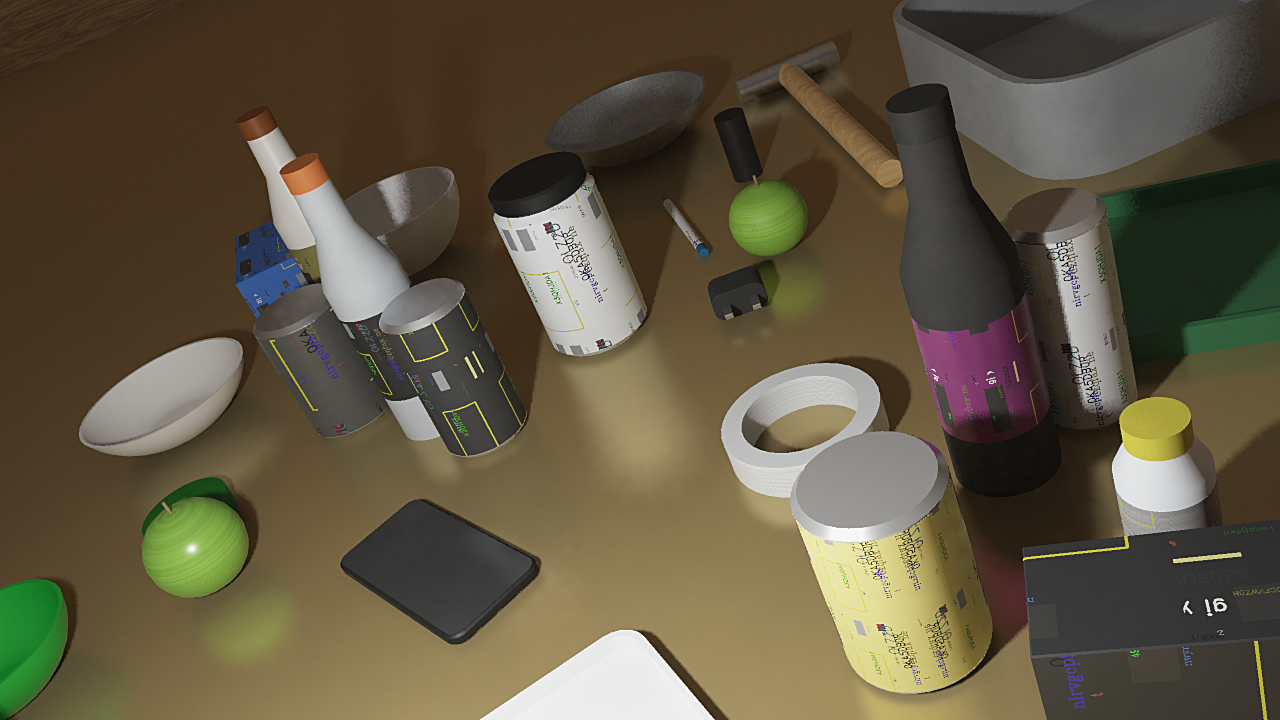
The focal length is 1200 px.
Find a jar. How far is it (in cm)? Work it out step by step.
Position in the image: (568, 253)
Endpoints: (525, 161), (613, 347)
Apparent size = √((613 - 525)² + (347 - 161)²) = 206 px
Physical size ≈ 15.9 cm
Depth = focal length × physical size / apparent size = 1200 × 15.9 / 206 = 92.6 cm
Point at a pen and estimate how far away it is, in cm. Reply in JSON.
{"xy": [686, 227], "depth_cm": 106.2}
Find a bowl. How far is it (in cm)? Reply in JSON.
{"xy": [628, 118], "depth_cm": 133.0}
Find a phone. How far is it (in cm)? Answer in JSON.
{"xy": [439, 570], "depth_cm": 78.0}
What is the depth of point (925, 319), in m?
0.62
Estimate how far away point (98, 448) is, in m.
1.04
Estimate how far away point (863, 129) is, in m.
1.06
